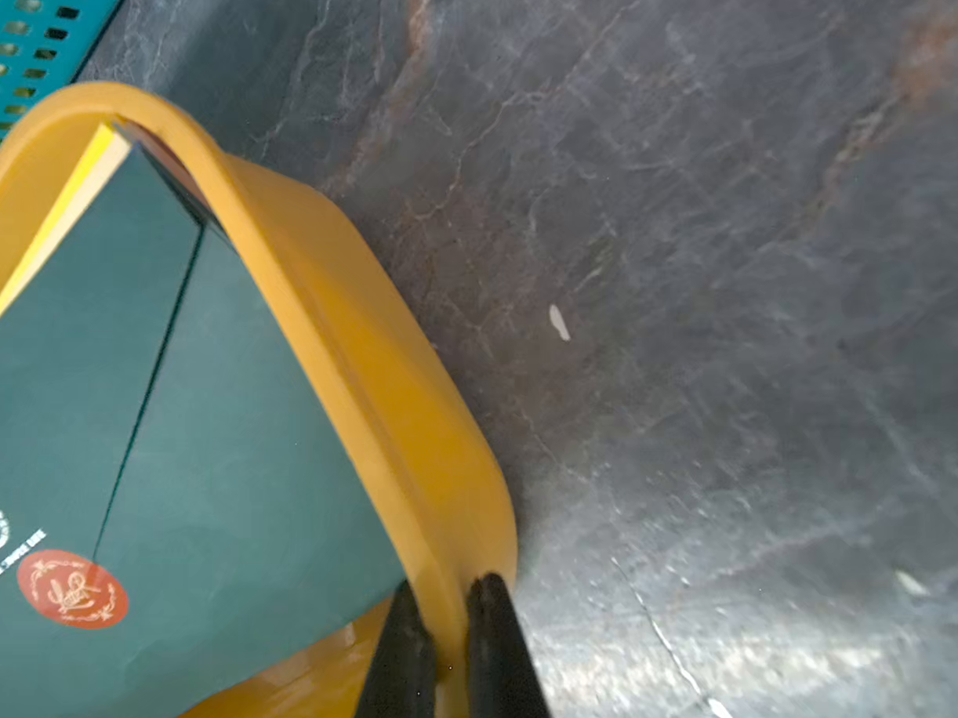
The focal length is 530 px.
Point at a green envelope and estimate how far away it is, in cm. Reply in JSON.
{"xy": [127, 426], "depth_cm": 13.4}
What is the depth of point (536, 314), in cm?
13.6
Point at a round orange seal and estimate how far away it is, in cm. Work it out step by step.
Location: (74, 592)
Opposite edges: (18, 569), (125, 612)
Size in the image = √((125 - 18)² + (612 - 569)²) = 115 px
Physical size ≈ 3.5 cm
Depth = focal length × physical size / size in the image = 530 × 3.5 / 115 = 16.1 cm
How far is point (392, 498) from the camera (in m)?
0.086
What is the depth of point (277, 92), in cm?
17.4
